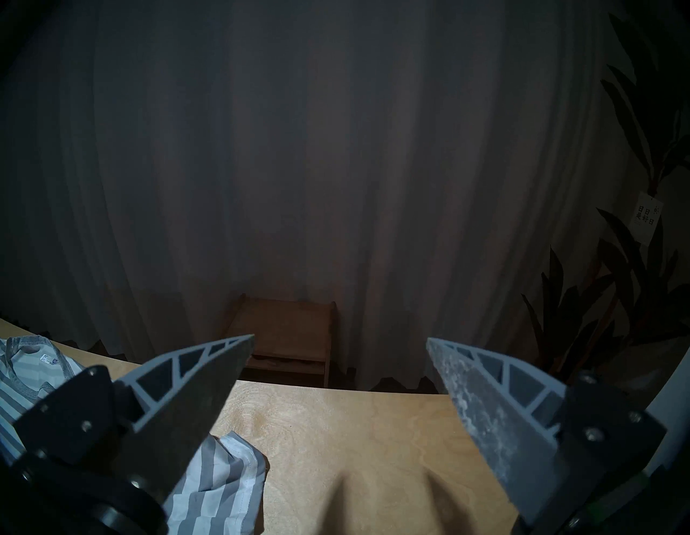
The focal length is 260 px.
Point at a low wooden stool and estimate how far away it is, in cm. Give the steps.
Pixel: (293, 331)
Endpoints: (225, 331), (331, 345)
Size in the image = √((331 - 225)² + (345 - 331)²) = 107 px
Actual size ≈ 38.6 cm
Distance = focal length × actual size / size in the image = 260 × 38.6 / 107 = 93.8 cm
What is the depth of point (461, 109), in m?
0.646
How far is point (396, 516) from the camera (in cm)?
22.1
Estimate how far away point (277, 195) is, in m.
0.817
